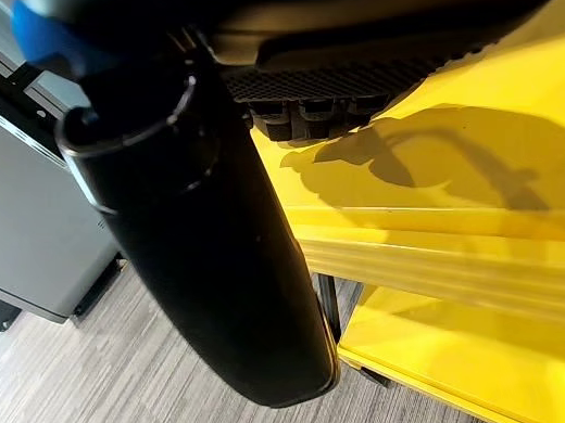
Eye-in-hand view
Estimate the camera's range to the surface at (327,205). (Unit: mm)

189 mm

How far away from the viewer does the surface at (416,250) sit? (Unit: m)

0.140 m

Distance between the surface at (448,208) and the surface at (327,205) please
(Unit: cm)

7.2 cm

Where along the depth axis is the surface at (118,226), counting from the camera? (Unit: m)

0.064 m

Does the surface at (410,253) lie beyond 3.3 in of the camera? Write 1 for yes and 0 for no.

1

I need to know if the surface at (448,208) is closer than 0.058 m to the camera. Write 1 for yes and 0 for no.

0

